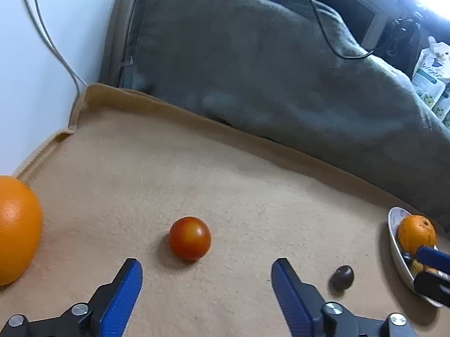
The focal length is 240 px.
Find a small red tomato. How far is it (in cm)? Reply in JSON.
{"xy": [189, 233], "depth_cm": 16.4}
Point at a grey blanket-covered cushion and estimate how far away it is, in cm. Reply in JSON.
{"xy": [223, 53], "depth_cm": 24.1}
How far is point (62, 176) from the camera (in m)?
0.19
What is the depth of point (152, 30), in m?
0.23
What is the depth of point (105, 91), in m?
0.23
